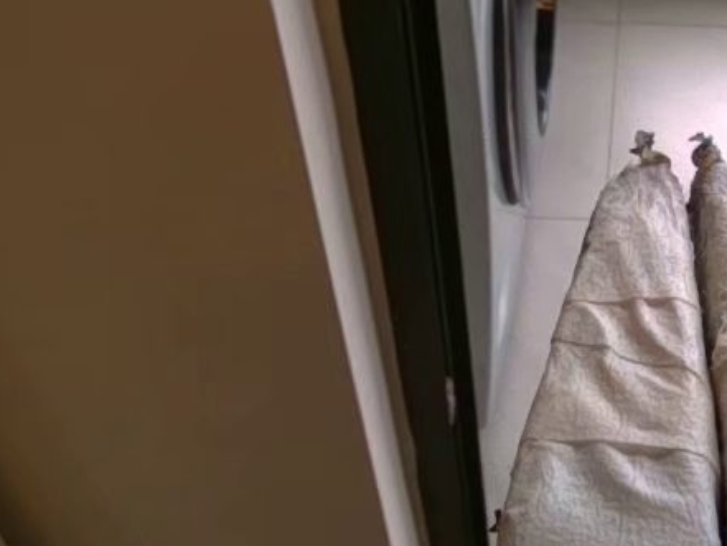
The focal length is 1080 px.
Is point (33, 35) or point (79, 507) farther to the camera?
point (79, 507)

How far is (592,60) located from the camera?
1933 mm

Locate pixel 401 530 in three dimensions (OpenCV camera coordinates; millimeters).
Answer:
(34, 211, 900)

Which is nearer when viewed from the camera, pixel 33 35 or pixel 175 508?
pixel 33 35

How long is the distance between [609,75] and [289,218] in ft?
4.52

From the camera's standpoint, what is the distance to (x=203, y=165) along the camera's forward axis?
2.088ft

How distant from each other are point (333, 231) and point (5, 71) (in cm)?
20.0

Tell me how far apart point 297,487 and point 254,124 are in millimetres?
340

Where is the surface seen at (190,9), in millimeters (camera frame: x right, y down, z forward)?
(-83, -133, 563)

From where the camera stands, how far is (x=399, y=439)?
0.90 meters

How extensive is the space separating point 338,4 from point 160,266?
0.20m

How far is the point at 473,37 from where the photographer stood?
104.3cm

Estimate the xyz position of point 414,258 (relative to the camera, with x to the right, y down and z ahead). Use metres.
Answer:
(0.039, -0.011, 0.775)

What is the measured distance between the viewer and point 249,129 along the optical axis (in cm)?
61.0

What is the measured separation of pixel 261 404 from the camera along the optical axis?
0.78 meters

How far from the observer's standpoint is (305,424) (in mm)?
786

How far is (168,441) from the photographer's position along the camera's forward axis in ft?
2.77

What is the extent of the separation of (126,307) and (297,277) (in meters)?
0.13

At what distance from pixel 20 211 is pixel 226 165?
0.15 metres

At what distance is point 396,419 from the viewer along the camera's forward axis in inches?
34.82
